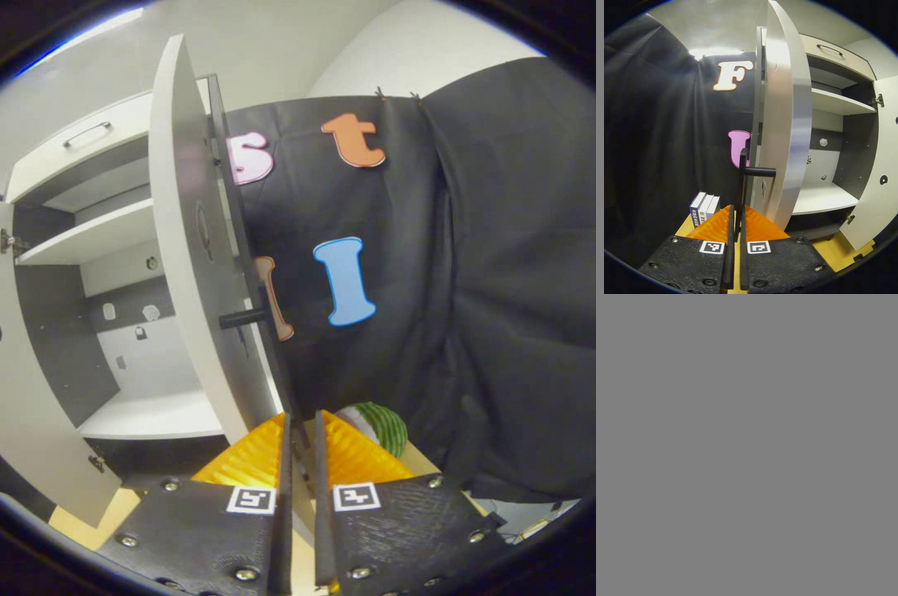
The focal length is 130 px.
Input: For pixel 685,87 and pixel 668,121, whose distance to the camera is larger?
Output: pixel 685,87
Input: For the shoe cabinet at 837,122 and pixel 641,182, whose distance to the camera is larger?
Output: the shoe cabinet at 837,122
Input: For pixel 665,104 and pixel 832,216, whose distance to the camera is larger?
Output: pixel 665,104
